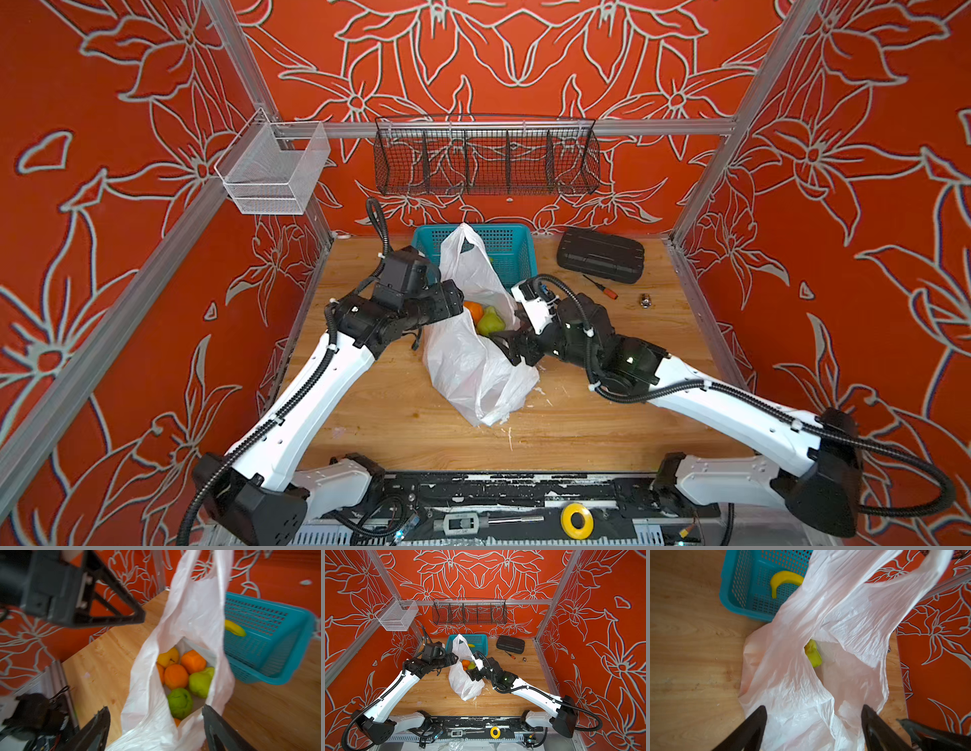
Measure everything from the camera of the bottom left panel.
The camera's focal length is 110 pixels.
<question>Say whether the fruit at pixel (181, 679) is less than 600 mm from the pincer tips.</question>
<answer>Yep.</answer>
